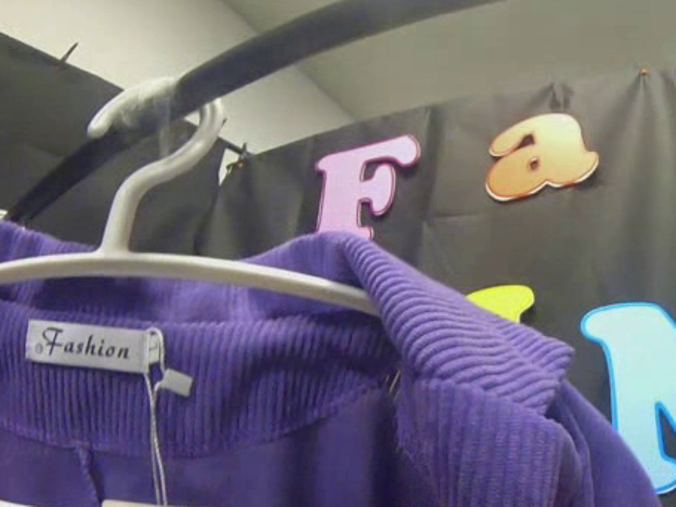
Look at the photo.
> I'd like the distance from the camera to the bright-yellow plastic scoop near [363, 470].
I can't see the bright-yellow plastic scoop here.
